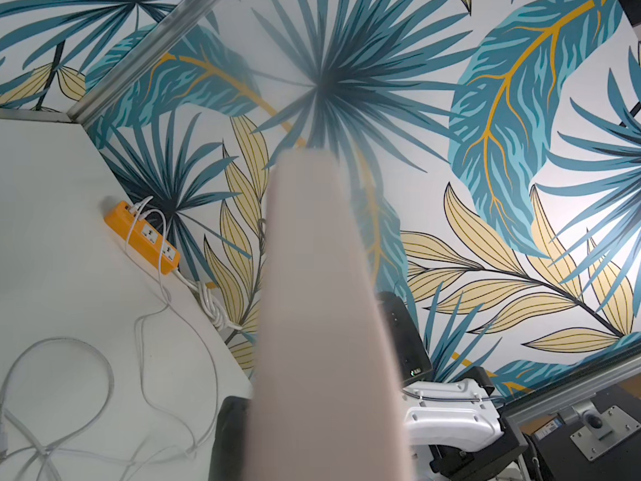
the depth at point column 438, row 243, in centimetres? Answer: 77.4
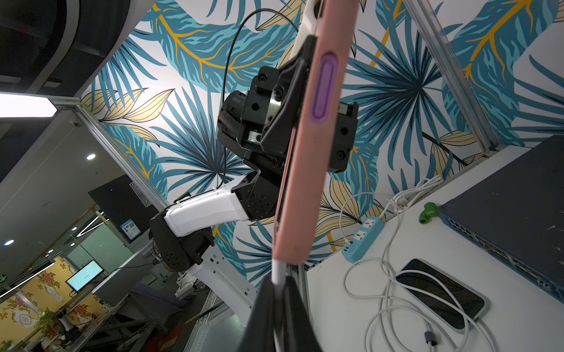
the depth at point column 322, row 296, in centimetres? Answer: 58.1
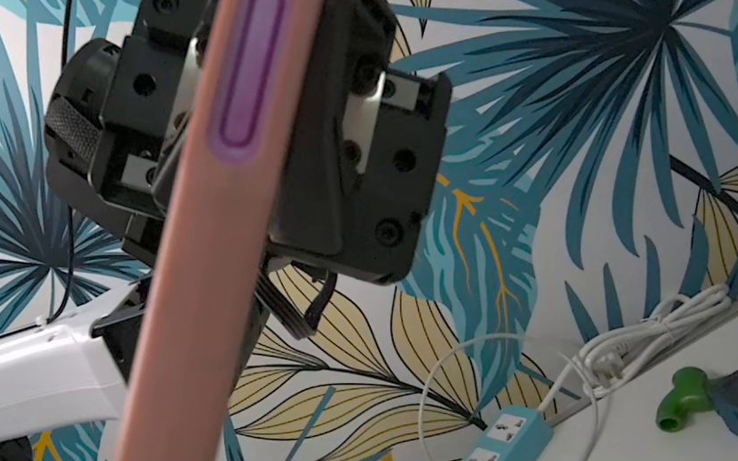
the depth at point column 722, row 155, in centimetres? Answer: 75.5
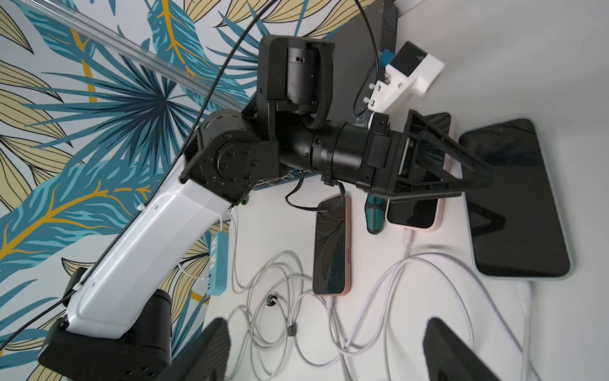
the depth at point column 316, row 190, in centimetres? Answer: 52.4
